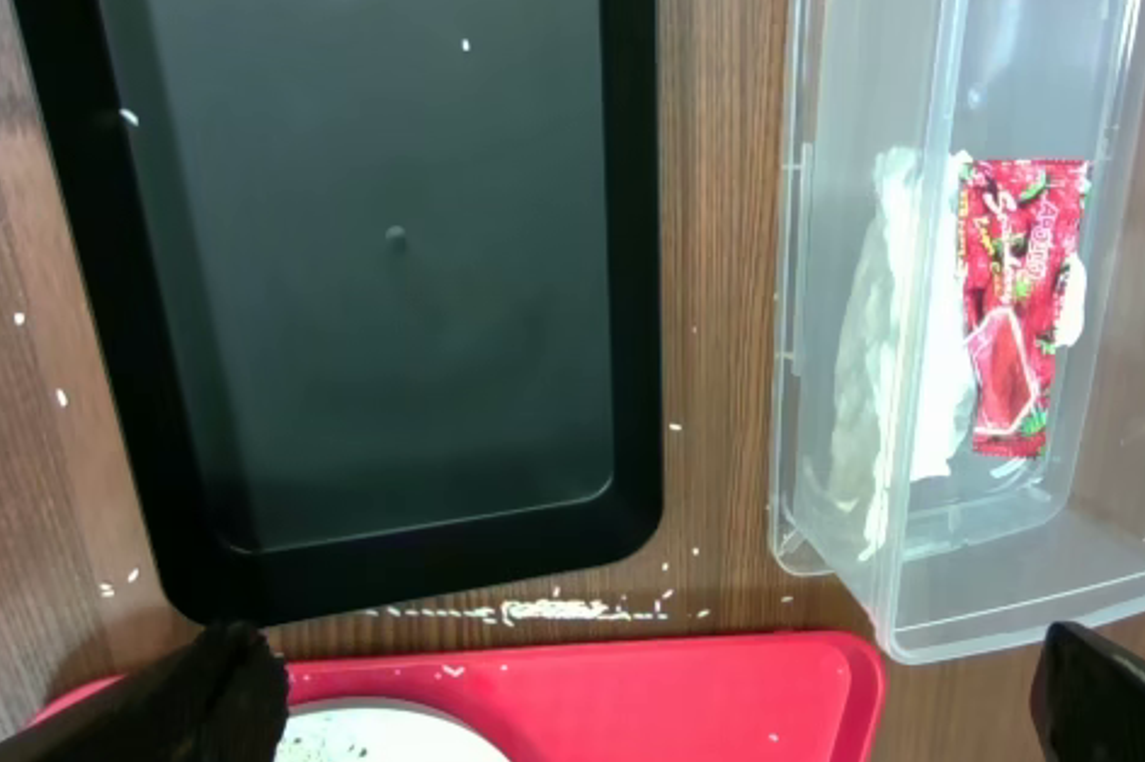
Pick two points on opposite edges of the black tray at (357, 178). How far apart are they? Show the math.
True size ≈ 20.5 cm
Edges: (89, 285), (659, 279)
Size in the image = √((659 − 89)² + (285 − 279)²) = 570 px
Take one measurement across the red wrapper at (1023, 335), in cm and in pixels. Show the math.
True size ≈ 12.8 cm
Edges: (1023, 161), (1023, 455)
Size in the image = 455 − 161 = 294 px
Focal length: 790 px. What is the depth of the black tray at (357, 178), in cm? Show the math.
Depth = focal length × true size ÷ size in the image = 790 × 20.5 ÷ 570 = 28.4 cm
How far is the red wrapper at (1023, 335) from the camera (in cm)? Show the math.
Depth = focal length × true size ÷ size in the image = 790 × 12.8 ÷ 294 = 34.4 cm
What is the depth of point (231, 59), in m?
0.263
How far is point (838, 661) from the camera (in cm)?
43.8
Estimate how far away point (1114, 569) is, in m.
0.364
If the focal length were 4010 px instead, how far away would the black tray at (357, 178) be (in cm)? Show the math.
Depth = focal length × true size ÷ size in the image = 4010 × 20.5 ÷ 570 = 144.2 cm
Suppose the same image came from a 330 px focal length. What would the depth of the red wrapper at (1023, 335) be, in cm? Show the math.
Depth = focal length × true size ÷ size in the image = 330 × 12.8 ÷ 294 = 14.4 cm
